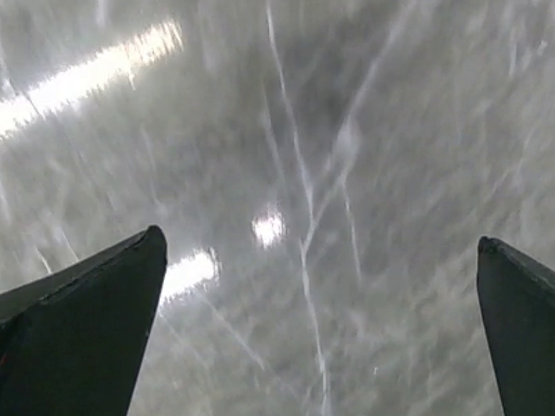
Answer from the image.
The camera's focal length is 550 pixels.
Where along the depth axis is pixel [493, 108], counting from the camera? 28.9 centimetres.
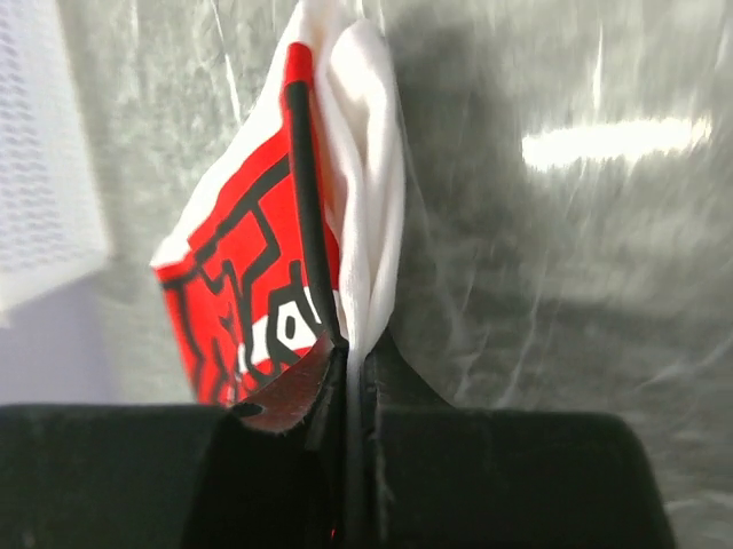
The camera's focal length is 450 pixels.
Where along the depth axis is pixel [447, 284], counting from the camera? 15.7 centimetres.
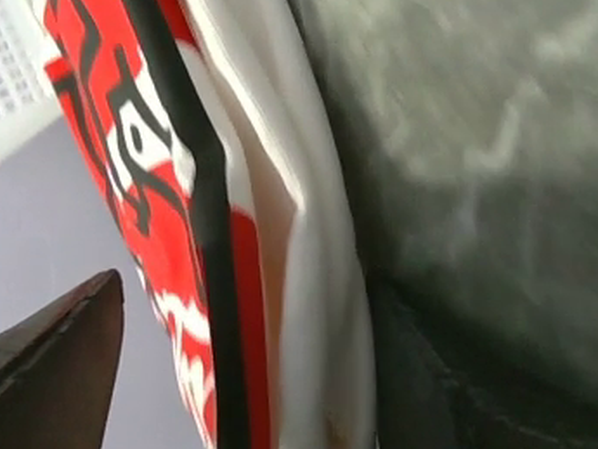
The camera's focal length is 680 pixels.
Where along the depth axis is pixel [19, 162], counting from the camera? 71.6 centimetres.
